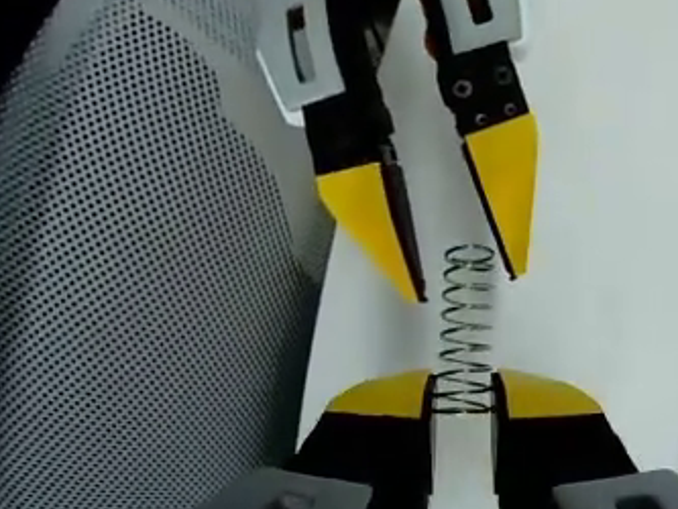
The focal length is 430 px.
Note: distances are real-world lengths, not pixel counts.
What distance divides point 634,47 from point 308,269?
0.816 ft

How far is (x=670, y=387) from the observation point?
16.0cm

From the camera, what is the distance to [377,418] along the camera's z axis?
0.090 metres

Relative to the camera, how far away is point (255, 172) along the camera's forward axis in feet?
0.737

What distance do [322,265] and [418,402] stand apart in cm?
17.8

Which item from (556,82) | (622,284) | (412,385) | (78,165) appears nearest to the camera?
(412,385)

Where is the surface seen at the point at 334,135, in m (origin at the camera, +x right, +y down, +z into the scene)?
(-0.002, -0.035, 0.124)

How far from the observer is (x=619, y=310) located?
17.8cm

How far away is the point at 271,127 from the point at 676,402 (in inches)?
10.13

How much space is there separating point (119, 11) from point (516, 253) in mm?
185

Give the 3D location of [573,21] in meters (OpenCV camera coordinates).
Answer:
(0.145, -0.149, 0.216)

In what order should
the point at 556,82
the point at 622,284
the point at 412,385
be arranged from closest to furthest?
1. the point at 412,385
2. the point at 622,284
3. the point at 556,82

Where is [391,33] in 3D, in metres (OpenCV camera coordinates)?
(0.030, -0.146, 0.259)

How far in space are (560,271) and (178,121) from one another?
0.653 feet

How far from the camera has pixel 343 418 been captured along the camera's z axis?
9.1 cm

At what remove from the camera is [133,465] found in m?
0.182

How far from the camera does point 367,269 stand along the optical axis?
0.230m

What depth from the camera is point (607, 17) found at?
20.8cm

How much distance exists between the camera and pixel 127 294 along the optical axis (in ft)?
0.602

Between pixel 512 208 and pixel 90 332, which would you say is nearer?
pixel 512 208

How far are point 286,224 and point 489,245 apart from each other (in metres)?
0.113

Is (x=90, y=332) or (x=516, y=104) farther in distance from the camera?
(x=90, y=332)

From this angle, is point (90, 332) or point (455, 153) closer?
point (90, 332)
